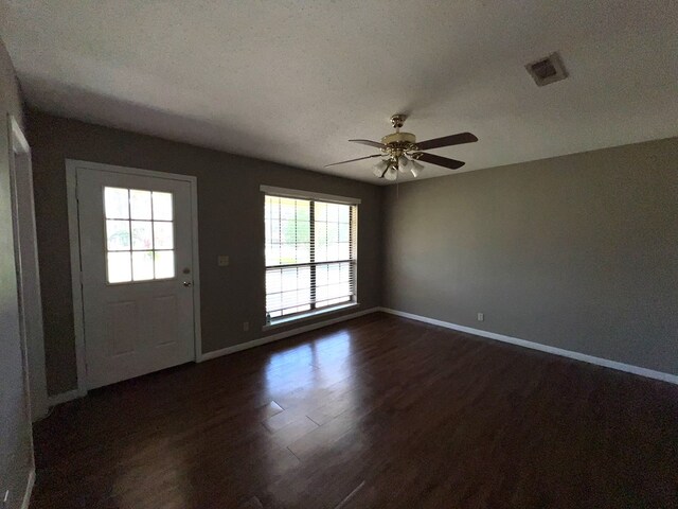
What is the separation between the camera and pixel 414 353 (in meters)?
3.42

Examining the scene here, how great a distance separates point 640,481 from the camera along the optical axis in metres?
1.64

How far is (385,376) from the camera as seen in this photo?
2.84 meters

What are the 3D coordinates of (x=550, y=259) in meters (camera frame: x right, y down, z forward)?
(2.68, 0.06, 3.48)

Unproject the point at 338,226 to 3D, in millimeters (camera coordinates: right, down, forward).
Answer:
(-9, -490, 4793)

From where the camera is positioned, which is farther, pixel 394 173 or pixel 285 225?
pixel 285 225

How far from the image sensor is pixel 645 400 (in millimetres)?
2467

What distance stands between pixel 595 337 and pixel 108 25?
4952 millimetres

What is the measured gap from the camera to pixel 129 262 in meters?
2.70

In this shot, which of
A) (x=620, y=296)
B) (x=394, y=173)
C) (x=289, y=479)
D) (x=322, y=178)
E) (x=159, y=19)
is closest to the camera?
(x=159, y=19)

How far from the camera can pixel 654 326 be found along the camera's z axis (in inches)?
113

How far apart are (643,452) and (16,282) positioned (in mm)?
4028

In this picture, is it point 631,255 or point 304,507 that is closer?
point 304,507

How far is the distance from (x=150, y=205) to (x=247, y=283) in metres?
1.38

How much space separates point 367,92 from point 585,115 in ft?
6.05

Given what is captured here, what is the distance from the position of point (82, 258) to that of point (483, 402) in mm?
3799

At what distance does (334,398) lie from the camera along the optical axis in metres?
2.47

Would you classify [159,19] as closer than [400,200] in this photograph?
Yes

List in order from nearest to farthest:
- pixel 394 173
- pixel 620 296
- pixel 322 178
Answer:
pixel 394 173 → pixel 620 296 → pixel 322 178

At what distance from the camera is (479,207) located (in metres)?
4.06

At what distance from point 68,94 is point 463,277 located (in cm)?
475

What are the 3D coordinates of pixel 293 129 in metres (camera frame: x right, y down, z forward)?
(-0.42, -1.16, 2.57)

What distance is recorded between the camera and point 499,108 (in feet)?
6.99
